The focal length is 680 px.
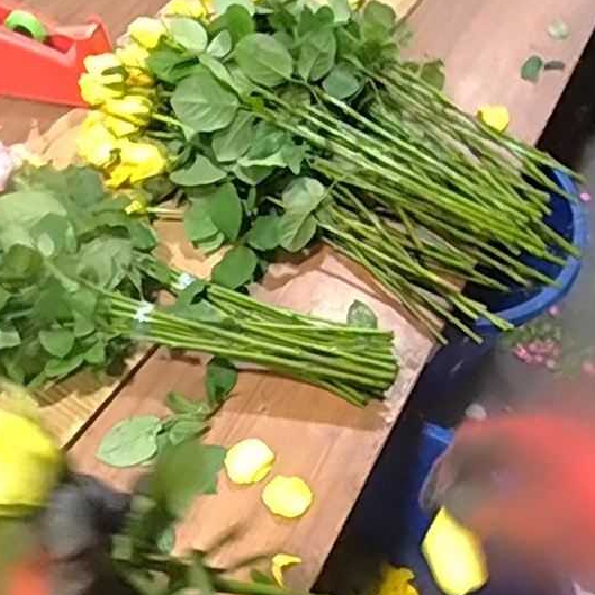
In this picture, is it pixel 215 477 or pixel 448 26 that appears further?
pixel 448 26

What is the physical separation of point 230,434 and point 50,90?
0.550m

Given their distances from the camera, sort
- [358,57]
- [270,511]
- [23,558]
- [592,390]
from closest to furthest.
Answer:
[23,558], [270,511], [358,57], [592,390]

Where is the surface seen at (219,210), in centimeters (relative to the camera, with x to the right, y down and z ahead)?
(-8.9, -9.9, 78.2)

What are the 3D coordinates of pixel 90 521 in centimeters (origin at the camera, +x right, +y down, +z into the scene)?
(-7.1, 7.6, 23.2)

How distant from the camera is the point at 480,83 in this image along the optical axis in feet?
3.432

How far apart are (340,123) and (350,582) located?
87.0 centimetres

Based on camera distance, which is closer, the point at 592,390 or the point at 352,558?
the point at 352,558

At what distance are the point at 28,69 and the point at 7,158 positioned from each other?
0.751 feet

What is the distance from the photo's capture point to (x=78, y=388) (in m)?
0.689

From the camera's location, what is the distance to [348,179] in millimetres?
797

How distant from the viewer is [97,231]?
2.298ft

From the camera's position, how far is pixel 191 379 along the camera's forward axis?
2.323ft

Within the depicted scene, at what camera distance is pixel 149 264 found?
0.731 metres

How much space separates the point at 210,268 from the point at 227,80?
21.0 centimetres

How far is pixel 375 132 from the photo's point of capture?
0.803 meters

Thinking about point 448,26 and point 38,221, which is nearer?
point 38,221

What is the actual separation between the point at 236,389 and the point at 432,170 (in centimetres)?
33.7

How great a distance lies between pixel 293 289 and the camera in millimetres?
782

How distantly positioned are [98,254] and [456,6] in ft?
2.482

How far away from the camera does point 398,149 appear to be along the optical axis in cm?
79.9

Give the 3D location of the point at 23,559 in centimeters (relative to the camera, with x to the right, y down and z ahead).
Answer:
(-8.9, 8.5, 22.0)

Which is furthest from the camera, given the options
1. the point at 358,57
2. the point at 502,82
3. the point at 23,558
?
the point at 502,82
